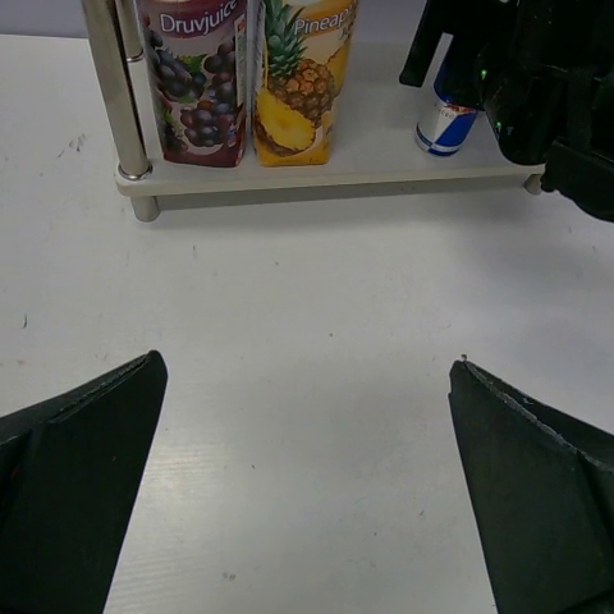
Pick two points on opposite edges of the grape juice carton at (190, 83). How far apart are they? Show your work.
Actual size ≈ 7.1 cm
Endpoints: (151, 83), (244, 83)
Size in the image = 244 - 151 = 93 px
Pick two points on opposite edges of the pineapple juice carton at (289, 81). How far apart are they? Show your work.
Actual size ≈ 6.9 cm
Endpoints: (256, 80), (341, 84)
Size in the image = √((341 - 256)² + (84 - 80)²) = 85 px
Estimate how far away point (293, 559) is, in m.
0.390
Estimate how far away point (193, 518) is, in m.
0.393
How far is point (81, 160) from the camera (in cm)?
52.8
